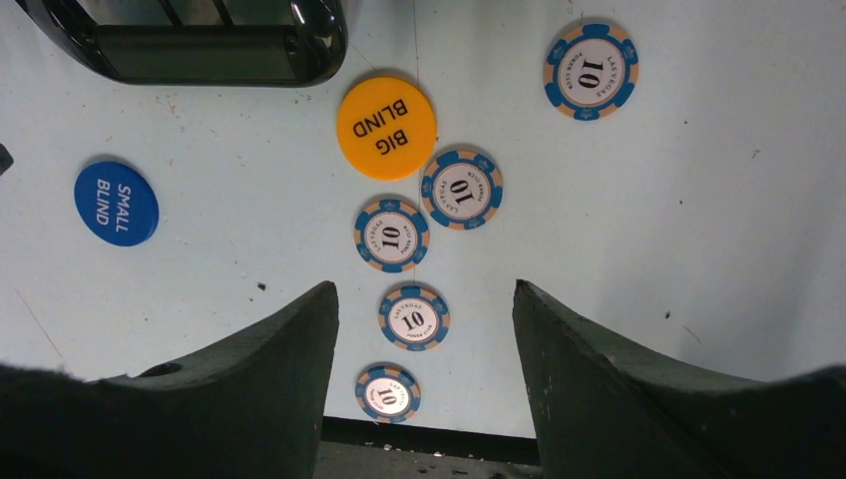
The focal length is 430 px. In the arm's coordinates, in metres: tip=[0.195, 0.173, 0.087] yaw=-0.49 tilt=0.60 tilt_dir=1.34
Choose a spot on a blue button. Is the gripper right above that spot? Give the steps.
Blue button: pixel (113, 194)
Spot straight below the gripper: (451, 231)
Gap right in the image ~ -0.190 m
Gap up in the image ~ 0.014 m
Image right, in the arm's axes = (cos(yaw), sin(yaw)) = (cos(-0.49), sin(-0.49)) = (0.882, -0.471)
Image up, in the arm's axes = (-sin(yaw), cos(yaw)) = (0.471, 0.882)
Move = gap right * image right + gap up * image up = -0.190 * (0.882, -0.471) + 0.014 * (0.471, 0.882) = (-0.161, 0.102) m
Target = tip + move = (0.195, 0.173) + (-0.161, 0.102) = (0.034, 0.275) m
Length of the move = sqrt((-0.161)**2 + 0.102**2) = 0.191 m
Lined up (within 0.02 m)? 0.191 >= 0.02, so no
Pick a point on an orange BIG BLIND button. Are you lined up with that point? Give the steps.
Orange BIG BLIND button: pixel (386, 115)
Spot straight below the gripper: (451, 231)
Gap right in the image ~ -0.031 m
Gap up in the image ~ 0.057 m
Image right, in the arm's axes = (cos(yaw), sin(yaw)) = (cos(-0.49), sin(-0.49)) = (0.882, -0.471)
Image up, in the arm's axes = (-sin(yaw), cos(yaw)) = (0.471, 0.882)
Move = gap right * image right + gap up * image up = -0.031 * (0.882, -0.471) + 0.057 * (0.471, 0.882) = (0.000, 0.065) m
Target = tip + move = (0.195, 0.173) + (0.000, 0.065) = (0.195, 0.238) m
Length of the move = sqrt(0.000**2 + 0.065**2) = 0.065 m
Lined up (within 0.02 m)? 0.065 >= 0.02, so no
